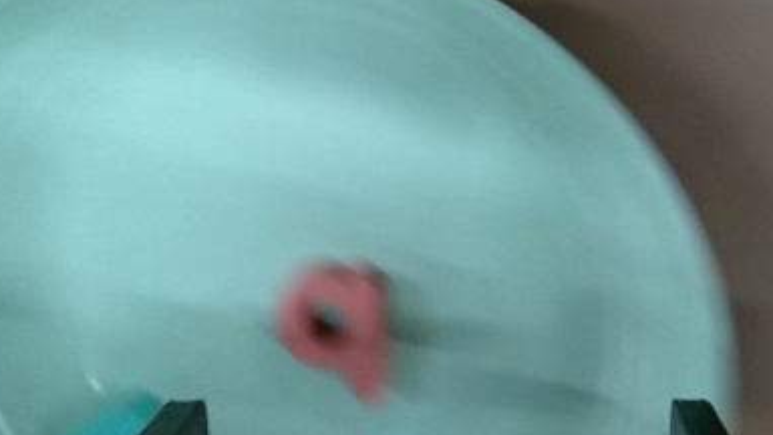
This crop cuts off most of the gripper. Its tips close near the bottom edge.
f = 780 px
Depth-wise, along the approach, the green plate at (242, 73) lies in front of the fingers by 1.5 cm.
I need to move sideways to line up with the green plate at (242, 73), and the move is 4.5 cm to the left.
